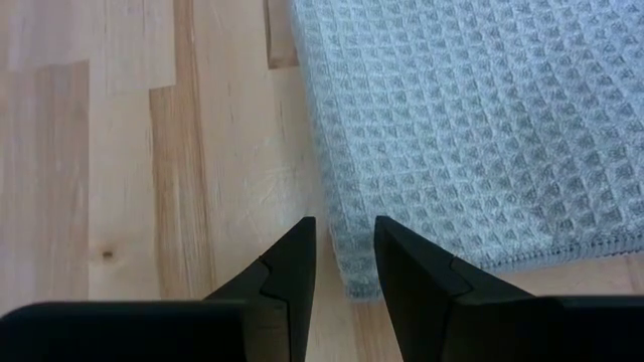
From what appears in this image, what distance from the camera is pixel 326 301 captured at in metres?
0.126

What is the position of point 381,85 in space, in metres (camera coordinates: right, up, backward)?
(0.025, 0.038, -0.134)

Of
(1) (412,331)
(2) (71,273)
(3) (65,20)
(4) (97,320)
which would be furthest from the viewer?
(3) (65,20)

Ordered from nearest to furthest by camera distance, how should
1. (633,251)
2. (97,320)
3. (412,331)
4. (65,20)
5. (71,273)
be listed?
(97,320)
(412,331)
(633,251)
(71,273)
(65,20)

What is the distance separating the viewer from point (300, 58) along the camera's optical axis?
140 mm

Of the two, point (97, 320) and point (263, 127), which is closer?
point (97, 320)

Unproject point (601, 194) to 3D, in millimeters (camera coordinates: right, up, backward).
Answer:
(100, -6, -116)

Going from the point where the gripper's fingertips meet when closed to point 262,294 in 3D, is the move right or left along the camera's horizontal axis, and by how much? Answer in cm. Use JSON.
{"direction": "left", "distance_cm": 2.1}

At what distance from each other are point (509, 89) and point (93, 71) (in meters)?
0.184

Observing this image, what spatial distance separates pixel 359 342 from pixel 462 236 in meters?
0.055

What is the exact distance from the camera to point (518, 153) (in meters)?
0.124

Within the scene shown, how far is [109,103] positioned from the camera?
0.148m

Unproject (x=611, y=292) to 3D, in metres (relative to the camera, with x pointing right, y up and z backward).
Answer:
(0.105, -0.041, -0.117)

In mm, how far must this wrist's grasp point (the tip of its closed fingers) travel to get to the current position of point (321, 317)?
39

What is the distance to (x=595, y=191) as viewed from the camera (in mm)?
116

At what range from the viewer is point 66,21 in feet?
0.518

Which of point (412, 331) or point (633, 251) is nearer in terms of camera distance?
point (412, 331)

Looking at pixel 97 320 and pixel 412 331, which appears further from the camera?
pixel 412 331

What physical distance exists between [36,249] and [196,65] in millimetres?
106

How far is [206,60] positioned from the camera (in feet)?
0.480

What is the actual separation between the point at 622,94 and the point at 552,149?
1.28 inches

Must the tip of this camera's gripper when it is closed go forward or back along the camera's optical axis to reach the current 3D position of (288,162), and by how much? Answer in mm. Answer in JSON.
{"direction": "forward", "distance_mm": 26}

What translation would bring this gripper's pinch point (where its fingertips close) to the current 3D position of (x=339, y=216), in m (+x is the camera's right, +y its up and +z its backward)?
(-0.003, 0.004, -0.016)

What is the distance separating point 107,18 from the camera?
6.12 inches

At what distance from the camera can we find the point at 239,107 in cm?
14.1

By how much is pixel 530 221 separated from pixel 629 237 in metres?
0.031

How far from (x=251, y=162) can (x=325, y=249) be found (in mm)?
47
